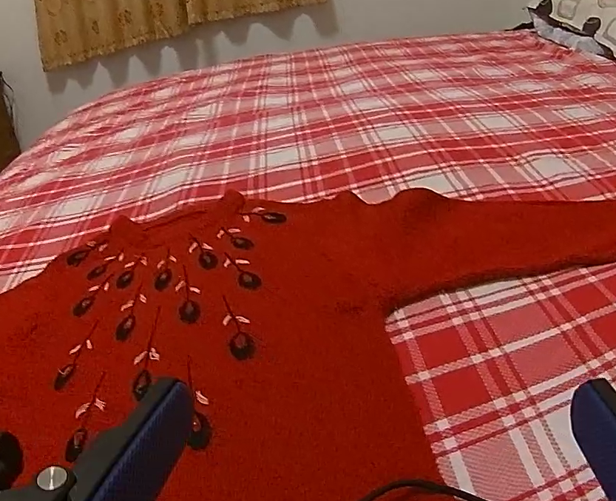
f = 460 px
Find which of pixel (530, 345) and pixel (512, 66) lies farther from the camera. Pixel (512, 66)
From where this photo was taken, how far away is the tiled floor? Can't see any tiled floor
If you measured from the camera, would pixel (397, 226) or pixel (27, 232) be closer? Pixel (397, 226)
